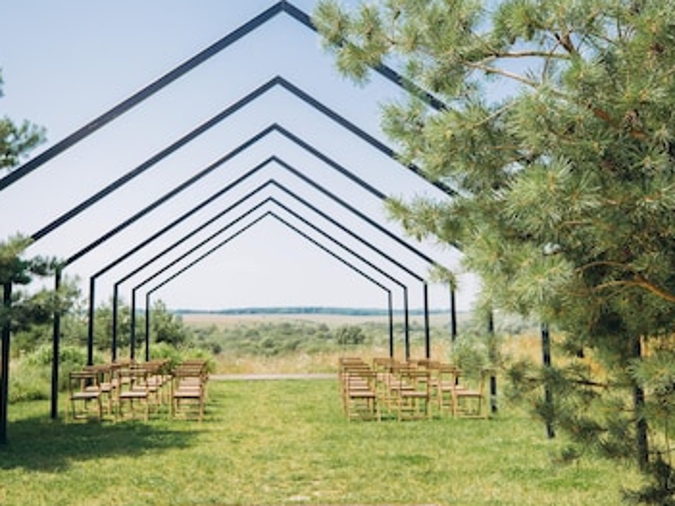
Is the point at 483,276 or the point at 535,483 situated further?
the point at 535,483

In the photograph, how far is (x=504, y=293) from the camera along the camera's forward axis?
3.36m

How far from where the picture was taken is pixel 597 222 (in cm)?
301

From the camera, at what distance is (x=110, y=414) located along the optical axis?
15.2 metres

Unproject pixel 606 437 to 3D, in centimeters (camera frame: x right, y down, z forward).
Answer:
(139, 95, 405)

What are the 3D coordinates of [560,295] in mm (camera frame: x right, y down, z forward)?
(1005, 187, 3481)

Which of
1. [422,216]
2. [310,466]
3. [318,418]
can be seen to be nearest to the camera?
[422,216]

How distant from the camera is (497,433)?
12021 millimetres

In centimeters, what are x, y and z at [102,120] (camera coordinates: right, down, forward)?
(-277, -157, 871)

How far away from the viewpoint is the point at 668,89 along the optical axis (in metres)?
2.88

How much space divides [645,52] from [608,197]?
60 cm

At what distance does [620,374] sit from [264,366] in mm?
27212

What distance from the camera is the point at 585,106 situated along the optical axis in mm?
3161

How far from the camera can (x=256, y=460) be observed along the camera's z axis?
9.93m

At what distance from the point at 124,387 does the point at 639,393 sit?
15610 mm

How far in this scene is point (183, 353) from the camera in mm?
29683

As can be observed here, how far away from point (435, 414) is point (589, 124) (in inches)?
489

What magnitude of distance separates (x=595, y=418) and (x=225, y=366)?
26.0 meters

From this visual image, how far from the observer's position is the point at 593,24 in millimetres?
3263

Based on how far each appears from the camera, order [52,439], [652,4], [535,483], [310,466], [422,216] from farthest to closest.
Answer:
[52,439], [310,466], [535,483], [422,216], [652,4]

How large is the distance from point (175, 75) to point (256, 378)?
58.9ft

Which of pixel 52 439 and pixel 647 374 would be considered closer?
pixel 647 374

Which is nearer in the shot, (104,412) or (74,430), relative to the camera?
(74,430)
